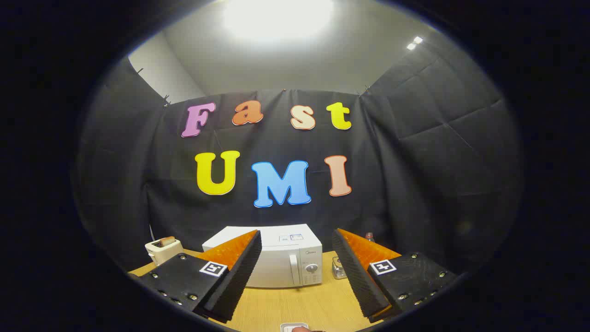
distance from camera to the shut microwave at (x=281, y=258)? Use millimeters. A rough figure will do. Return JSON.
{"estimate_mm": 382}
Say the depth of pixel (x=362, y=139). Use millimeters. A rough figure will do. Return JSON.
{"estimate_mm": 998}
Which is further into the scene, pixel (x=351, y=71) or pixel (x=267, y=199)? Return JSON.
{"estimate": "pixel (x=351, y=71)"}
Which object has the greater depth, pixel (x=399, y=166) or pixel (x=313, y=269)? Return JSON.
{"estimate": "pixel (x=399, y=166)"}
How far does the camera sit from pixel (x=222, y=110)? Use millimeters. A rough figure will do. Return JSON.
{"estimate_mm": 952}
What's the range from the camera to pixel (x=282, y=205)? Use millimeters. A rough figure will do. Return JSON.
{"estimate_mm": 884}
